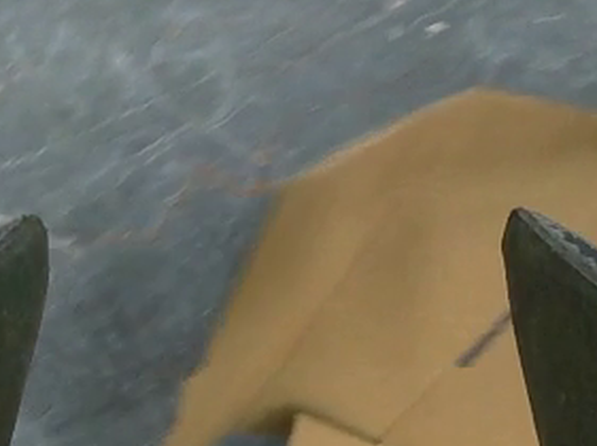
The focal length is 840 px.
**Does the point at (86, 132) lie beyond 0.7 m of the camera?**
No.

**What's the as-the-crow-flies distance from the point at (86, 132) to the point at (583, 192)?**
Approx. 0.216 m.

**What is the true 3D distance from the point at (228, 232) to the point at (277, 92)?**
Approx. 0.073 m.

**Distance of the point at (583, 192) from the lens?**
Approx. 0.215 m.

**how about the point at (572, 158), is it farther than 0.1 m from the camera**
Yes.

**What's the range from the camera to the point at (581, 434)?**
Approx. 0.117 m.

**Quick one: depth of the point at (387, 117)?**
Approx. 0.396 m.

